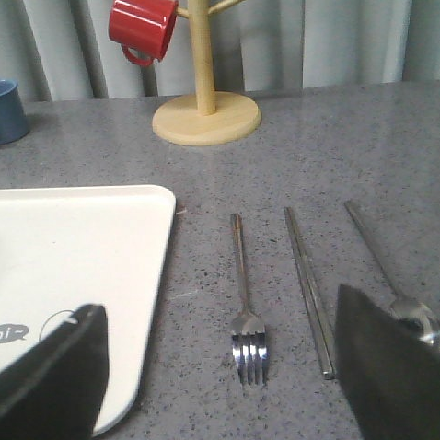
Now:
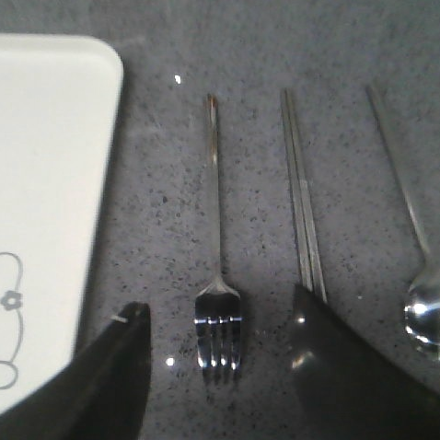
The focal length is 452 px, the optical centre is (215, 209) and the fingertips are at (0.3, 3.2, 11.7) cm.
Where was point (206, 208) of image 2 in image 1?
[235, 277]
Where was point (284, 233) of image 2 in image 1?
[294, 289]
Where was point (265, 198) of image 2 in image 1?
[278, 269]
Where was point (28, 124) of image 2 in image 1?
[112, 236]
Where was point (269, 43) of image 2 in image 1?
[274, 185]
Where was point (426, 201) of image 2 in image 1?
[397, 266]
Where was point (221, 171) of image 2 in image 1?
[245, 256]
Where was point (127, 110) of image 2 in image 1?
[178, 225]
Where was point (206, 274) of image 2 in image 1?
[238, 315]
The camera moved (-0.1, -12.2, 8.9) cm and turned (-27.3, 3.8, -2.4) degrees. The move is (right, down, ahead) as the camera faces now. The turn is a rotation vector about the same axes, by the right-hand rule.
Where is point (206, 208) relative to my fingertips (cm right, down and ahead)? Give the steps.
In image 1: (235, 277)
Lens distortion: small
Without the rotation = (235, 277) rotated by (27.3, -3.8, 2.4) degrees = (206, 56)
Shift in y = 56 − 208 = -152 px
Pixels from centre = 56 − 209 = -153 px
Depth = (focal length × move down − pixels from centre × move ahead) / shift = (452 × (-12.2) − (-153) × 8.9) / (-152) = (-5514.4 − (-1361.7)) / (-152) = -4152.7 / (-152) = 27.3 cm
Right of the camera = (x − centre x) × depth / focal length = (206 − 215) × 27.3 / 452 = -0.5 cm
Down from the camera = (y − centre y) × depth / focal length = (208 − 209) × 27.3 / 452 = -0.1 cm
Offset = (right, down, depth) − fingertips = (-0.5, -0.1, 27.3) − (0.3, 3.2, 11.7) = (-0.8, -3.3, 15.6) cm
If I closed now, would that point be between the fingertips? no
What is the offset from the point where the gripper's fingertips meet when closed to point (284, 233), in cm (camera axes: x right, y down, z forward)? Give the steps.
In image 1: (294, 289)
Lens distortion: small
Without the rotation = (294, 289) rotated by (27.3, -3.8, 2.4) degrees = (266, 72)
Shift in y = 72 − 233 = -161 px
Pixels from centre = 72 − 209 = -137 px
Depth = (focal length × move down − pixels from centre × move ahead) / shift = (452 × (-12.2) − (-137) × 8.9) / (-161) = (-5514.4 − (-1219.3)) / (-161) = -4295.1 / (-161) = 26.7 cm
Right of the camera = (x − centre x) × depth / focal length = (284 − 215) × 26.7 / 452 = 4.1 cm
Down from the camera = (y − centre y) × depth / focal length = (233 − 209) × 26.7 / 452 = 1.4 cm
Offset = (right, down, depth) − fingertips = (4.1, 1.4, 26.7) − (0.3, 3.2, 11.7) = (3.8, -1.8, 15.0) cm
If I closed now, would that point be between the fingertips? no
